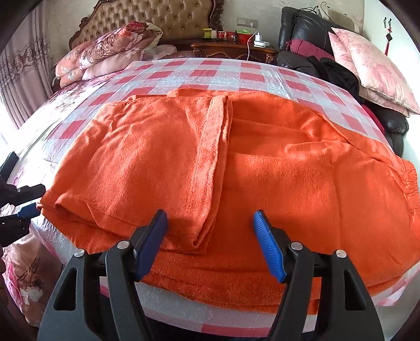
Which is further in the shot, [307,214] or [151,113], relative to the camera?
[151,113]

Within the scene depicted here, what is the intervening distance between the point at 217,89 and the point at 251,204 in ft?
0.754

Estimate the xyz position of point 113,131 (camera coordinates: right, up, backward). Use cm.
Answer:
(-13.0, 5.7, -18.4)

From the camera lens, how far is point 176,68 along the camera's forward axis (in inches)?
14.28

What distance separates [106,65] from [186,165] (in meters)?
1.309

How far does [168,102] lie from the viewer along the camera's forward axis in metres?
0.202

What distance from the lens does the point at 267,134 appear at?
0.174 meters

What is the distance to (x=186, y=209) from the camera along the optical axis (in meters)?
0.122

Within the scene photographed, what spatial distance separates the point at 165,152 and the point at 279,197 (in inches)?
4.54

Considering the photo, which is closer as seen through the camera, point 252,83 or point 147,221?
point 147,221

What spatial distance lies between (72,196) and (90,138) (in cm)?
9.5

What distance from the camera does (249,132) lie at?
17.4 centimetres

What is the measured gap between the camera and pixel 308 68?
0.496m

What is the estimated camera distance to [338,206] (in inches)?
4.51

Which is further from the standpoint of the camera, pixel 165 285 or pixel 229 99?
pixel 229 99

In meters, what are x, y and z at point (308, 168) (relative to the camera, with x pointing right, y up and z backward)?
(0.091, 0.006, -0.133)

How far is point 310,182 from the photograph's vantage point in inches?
4.98
